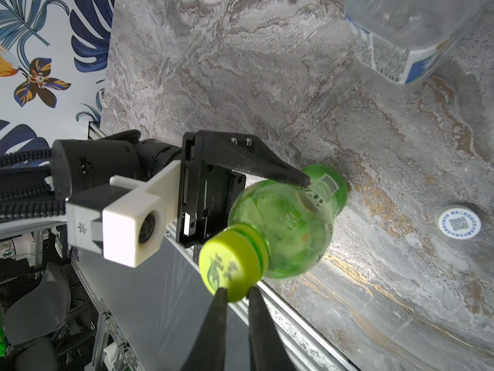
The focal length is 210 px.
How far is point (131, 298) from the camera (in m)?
0.594
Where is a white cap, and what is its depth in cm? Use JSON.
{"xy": [457, 219], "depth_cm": 20.2}
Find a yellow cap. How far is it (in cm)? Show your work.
Pixel: (234, 254)
Endpoints: (207, 287), (259, 235)
Span in the image = sqrt((259 - 207)^2 + (287 - 235)^2) = 74 px
Actual span: about 3.6 cm
Depth = focal length * actual span / span in the image = 210 * 3.6 / 74 = 10.2 cm
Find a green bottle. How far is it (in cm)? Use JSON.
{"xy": [274, 242], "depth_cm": 11.8}
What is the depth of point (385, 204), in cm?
24.3
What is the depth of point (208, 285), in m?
0.105
